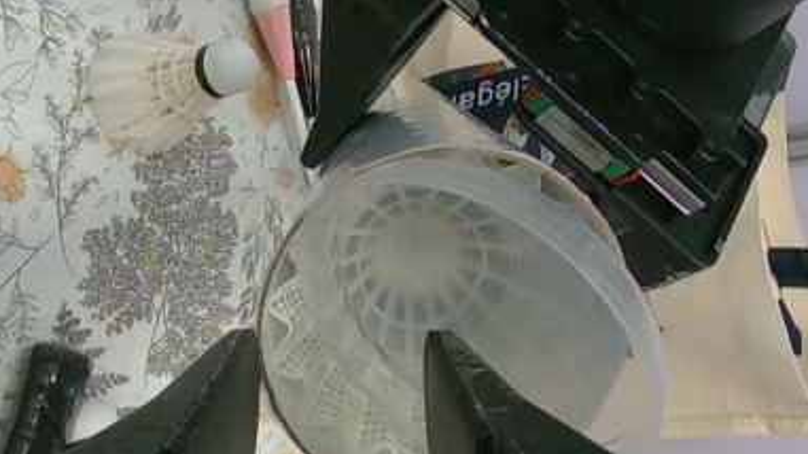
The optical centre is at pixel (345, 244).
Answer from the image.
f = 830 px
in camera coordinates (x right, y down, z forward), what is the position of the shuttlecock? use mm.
(-93, -77, 406)
